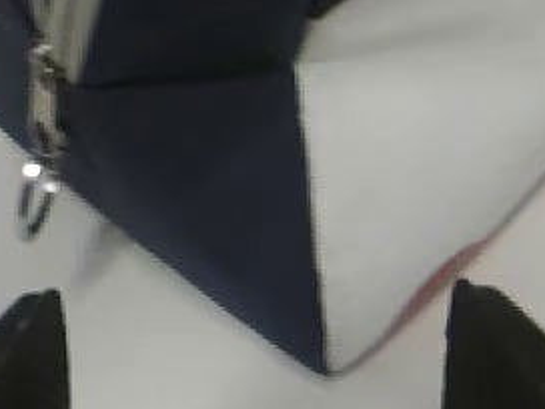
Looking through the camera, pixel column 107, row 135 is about 0.22 m away.
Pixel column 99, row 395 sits 0.27 m from the camera.
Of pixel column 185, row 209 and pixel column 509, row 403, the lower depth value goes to pixel column 509, row 403.
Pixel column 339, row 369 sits 0.28 m from the camera.
